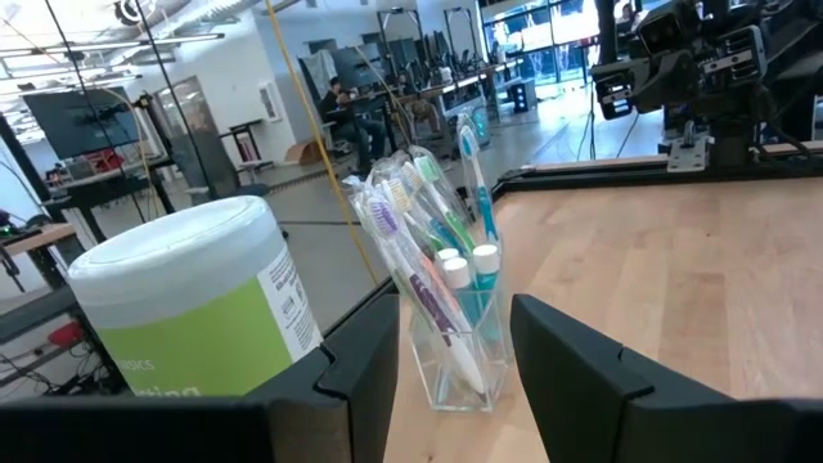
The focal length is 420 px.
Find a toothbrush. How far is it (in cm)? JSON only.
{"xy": [383, 220], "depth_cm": 30.8}
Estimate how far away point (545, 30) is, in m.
5.206
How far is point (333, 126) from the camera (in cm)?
477.4
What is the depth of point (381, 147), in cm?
473.3
